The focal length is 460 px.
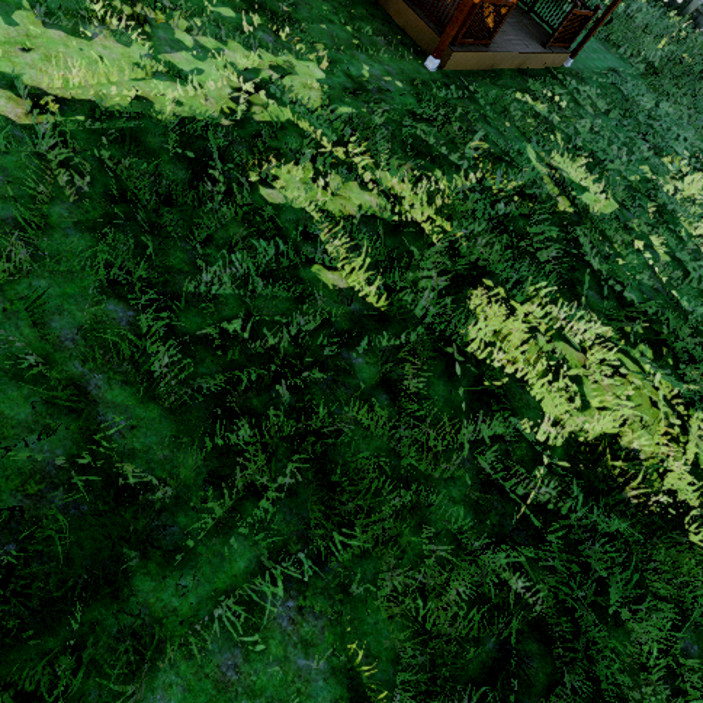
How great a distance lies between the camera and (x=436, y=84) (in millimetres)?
8205

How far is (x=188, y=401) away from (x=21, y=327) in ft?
4.54

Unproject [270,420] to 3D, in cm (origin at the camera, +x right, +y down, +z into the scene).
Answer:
(-65, 53, 373)

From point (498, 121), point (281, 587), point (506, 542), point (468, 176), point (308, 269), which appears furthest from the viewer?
point (498, 121)

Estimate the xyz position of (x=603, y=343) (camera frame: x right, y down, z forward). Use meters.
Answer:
(3.37, -0.13, 6.39)

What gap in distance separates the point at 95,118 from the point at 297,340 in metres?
3.23

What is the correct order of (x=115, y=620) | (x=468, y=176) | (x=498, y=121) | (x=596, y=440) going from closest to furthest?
1. (x=115, y=620)
2. (x=596, y=440)
3. (x=468, y=176)
4. (x=498, y=121)

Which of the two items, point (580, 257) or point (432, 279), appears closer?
point (432, 279)

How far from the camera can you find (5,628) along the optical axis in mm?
2702

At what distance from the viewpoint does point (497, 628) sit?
155 inches

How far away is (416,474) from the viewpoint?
427 centimetres

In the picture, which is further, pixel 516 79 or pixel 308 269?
pixel 516 79

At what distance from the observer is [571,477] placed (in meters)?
5.01

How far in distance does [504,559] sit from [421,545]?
2.40 ft

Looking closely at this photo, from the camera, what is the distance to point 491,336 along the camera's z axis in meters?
5.54

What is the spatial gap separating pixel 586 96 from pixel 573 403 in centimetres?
938

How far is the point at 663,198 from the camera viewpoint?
9711 millimetres

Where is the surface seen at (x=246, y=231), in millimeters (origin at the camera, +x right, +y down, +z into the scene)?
(-1067, -1218, 4555)

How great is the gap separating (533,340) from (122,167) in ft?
16.4

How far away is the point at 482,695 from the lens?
142 inches

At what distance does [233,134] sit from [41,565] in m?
4.67

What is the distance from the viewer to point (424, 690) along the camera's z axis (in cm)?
342

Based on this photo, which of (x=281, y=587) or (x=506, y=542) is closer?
(x=281, y=587)
